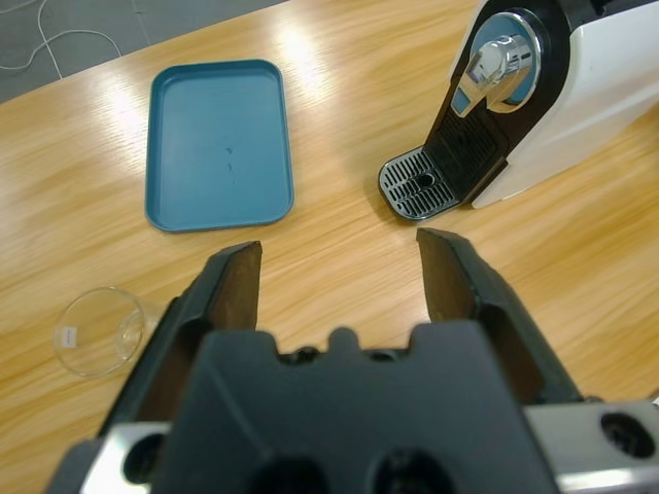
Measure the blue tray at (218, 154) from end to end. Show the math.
Actual size ≈ 17.0 cm
Edge pixels: (147, 151), (288, 139)
Size in pixels = √((288 - 147)² + (151 - 139)²) = 142 px
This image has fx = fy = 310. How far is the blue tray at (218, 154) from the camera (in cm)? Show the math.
Distance from the camera = focal length · actual size / size in pixels = 310 · 17.0 / 142 = 37.1 cm
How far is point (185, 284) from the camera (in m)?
0.334
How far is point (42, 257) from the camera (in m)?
0.338
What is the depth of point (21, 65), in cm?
131.8
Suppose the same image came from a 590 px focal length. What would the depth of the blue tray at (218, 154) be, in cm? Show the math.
Distance from the camera = focal length · actual size / size in pixels = 590 · 17.0 / 142 = 70.6 cm
